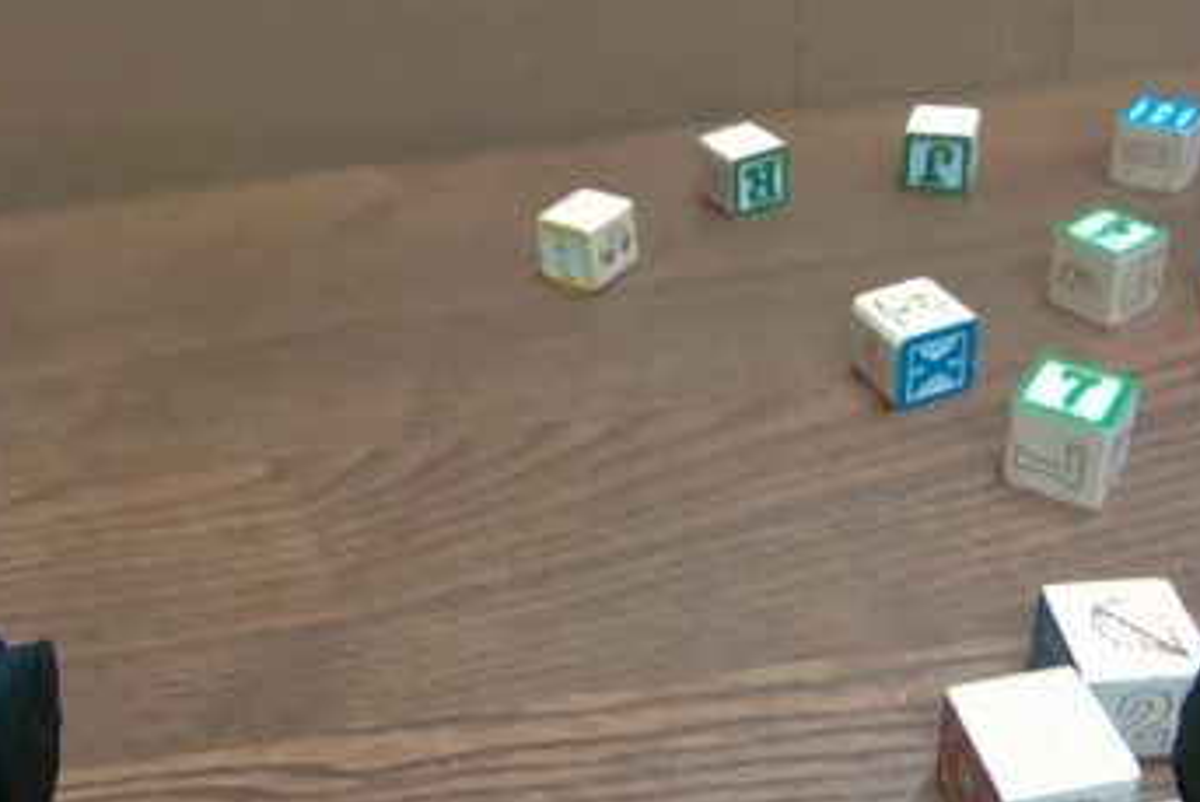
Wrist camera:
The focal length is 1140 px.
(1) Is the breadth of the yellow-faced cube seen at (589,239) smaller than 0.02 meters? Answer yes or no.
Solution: no
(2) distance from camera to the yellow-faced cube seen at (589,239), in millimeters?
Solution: 463
